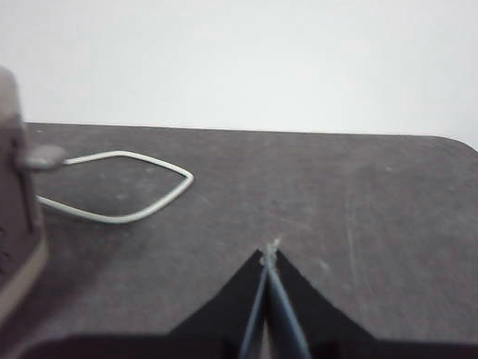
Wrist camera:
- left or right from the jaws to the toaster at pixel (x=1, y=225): left
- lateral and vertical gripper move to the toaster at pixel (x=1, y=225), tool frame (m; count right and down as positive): (-0.182, 0.058)
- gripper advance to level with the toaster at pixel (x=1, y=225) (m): 0.133
